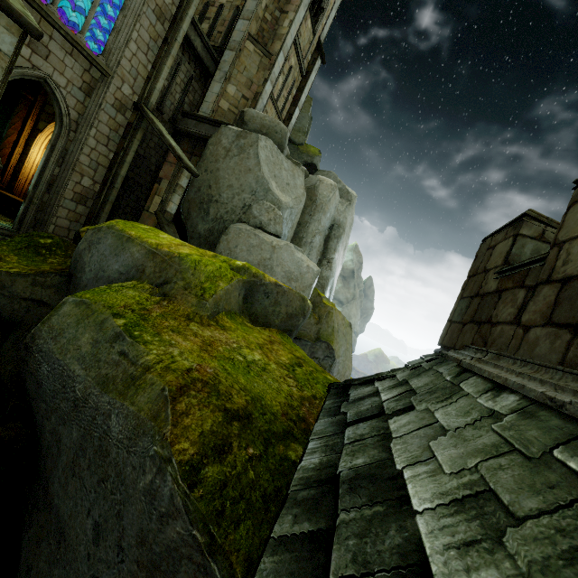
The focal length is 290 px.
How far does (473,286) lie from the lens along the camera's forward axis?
4.35m

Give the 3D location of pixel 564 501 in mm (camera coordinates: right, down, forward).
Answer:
(992, 768, 1043)

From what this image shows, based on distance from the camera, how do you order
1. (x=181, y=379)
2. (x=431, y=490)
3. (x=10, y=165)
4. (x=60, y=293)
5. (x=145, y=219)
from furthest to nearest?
(x=10, y=165) → (x=145, y=219) → (x=60, y=293) → (x=181, y=379) → (x=431, y=490)

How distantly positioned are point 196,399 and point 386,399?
7.11ft

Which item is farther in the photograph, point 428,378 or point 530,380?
point 428,378

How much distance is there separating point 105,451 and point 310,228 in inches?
593

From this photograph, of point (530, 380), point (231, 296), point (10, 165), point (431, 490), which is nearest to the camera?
point (431, 490)

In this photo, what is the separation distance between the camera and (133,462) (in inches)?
104

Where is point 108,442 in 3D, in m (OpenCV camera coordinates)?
(-1.83, 1.57, 2.94)

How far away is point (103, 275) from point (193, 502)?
5252mm

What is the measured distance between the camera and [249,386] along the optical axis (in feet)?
12.3

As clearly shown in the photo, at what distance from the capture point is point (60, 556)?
10.5 feet

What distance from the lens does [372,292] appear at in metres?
78.0

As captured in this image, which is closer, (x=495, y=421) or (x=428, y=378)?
(x=495, y=421)

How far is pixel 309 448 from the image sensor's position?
2.59m

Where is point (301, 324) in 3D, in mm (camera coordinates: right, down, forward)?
(302, 883, 7152)

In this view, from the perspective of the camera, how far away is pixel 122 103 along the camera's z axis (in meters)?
11.4

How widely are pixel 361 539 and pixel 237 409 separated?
6.80 feet

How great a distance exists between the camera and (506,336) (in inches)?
111

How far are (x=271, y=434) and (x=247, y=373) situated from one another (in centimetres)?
103

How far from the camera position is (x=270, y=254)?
11336 millimetres

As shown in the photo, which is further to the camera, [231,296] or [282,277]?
[282,277]

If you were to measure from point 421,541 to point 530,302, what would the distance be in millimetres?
2404
